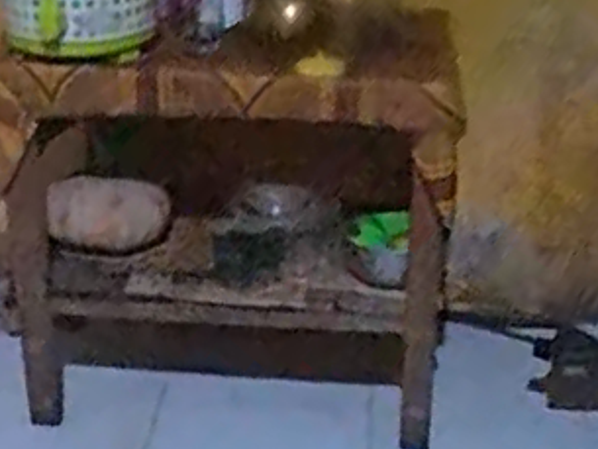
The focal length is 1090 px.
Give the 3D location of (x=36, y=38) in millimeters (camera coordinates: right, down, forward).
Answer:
(-400, -283, 1655)

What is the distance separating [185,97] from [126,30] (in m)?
0.136

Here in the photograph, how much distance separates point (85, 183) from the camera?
76.08 inches

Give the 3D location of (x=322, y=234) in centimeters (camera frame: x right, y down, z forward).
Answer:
(3.9, 1.6, 181.7)

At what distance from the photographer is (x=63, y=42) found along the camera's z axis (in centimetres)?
166.4

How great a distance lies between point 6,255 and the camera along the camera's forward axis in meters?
1.970

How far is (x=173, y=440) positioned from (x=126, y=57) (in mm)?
732

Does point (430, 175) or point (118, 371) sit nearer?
point (430, 175)

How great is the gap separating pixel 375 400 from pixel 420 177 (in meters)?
0.424

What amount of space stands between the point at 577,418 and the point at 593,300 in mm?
346

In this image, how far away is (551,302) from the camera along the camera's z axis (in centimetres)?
225.8

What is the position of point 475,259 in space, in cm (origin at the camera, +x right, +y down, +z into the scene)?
(34.5, 6.9, 212.8)

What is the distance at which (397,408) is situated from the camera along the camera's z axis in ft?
6.334

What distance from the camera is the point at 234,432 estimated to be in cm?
202.5

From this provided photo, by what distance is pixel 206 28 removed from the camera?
186.1 centimetres

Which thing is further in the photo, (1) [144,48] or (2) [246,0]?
(2) [246,0]

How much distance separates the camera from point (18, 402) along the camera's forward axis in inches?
81.02

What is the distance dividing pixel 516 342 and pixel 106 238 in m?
0.748

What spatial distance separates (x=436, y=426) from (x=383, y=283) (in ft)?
1.035

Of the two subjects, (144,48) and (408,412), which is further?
(408,412)

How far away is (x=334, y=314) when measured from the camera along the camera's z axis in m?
1.846
